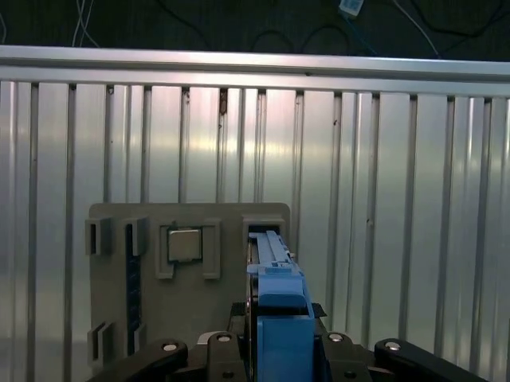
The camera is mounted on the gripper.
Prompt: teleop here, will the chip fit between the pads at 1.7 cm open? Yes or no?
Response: No.

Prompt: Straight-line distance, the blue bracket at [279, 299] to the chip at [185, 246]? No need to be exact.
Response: roughly 21 cm

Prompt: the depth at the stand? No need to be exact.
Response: The stand sits about 33 cm away.

